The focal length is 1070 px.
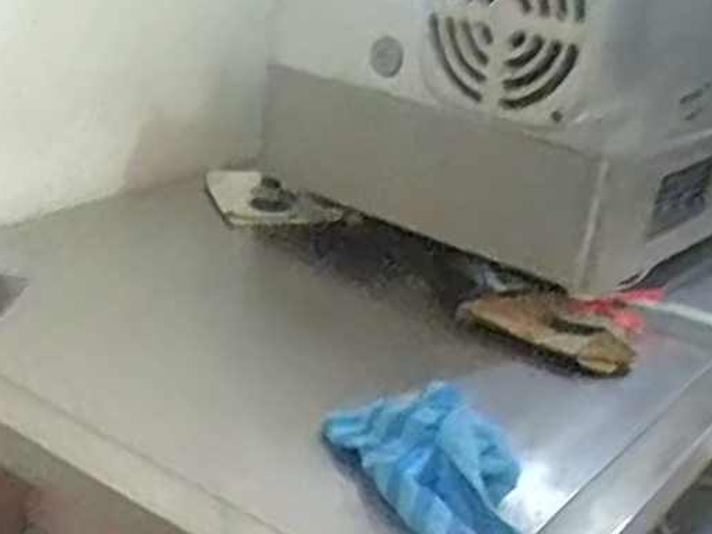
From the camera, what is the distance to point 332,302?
1.160 metres

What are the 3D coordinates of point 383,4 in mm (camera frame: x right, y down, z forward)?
(25, -240, 988)

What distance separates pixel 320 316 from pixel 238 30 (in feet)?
1.127

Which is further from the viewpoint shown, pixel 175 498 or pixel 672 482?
pixel 672 482

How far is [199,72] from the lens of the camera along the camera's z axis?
1.249 meters

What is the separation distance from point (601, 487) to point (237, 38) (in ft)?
2.132

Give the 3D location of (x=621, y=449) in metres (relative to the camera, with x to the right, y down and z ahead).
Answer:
(0.275, 0.189, 1.114)

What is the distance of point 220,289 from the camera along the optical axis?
3.961 feet

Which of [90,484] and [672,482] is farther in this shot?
[672,482]

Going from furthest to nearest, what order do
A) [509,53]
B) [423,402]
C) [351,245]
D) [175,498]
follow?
1. [351,245]
2. [509,53]
3. [423,402]
4. [175,498]

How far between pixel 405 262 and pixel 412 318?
6.6cm

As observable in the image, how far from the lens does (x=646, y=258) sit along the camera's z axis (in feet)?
3.421

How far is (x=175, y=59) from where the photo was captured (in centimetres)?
125.4

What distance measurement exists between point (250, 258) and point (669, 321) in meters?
0.449

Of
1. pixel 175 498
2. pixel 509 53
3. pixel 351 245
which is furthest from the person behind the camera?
pixel 351 245

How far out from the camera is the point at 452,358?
3.665 ft

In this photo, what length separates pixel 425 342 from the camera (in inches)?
44.18

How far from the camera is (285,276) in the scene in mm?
1173

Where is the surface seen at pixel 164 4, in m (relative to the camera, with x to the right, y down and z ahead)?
(-0.220, -0.301, 1.231)

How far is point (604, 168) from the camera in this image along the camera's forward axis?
3.127 ft

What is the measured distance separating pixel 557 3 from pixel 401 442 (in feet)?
1.167

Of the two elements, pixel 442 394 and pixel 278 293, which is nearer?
pixel 442 394

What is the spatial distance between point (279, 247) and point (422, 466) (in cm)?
53.0
